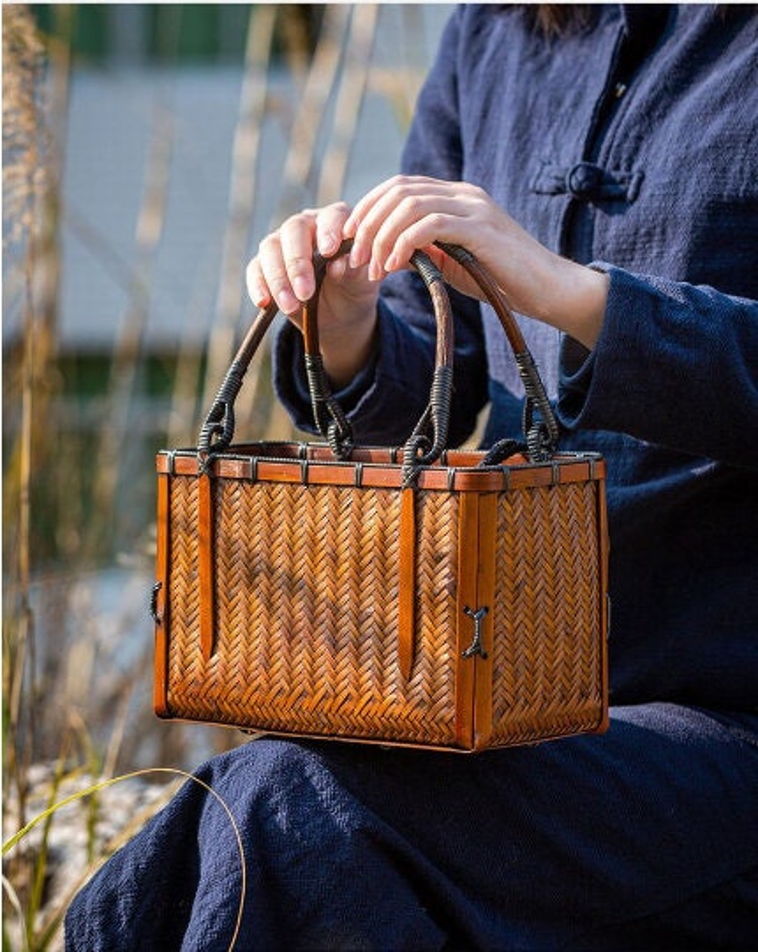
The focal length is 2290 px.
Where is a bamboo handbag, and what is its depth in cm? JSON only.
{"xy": [385, 570], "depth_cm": 126.8}
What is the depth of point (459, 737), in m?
1.25
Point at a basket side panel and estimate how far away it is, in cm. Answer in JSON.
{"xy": [549, 616], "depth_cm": 128.5}
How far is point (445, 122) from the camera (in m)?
1.75
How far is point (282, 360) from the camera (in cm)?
159.3
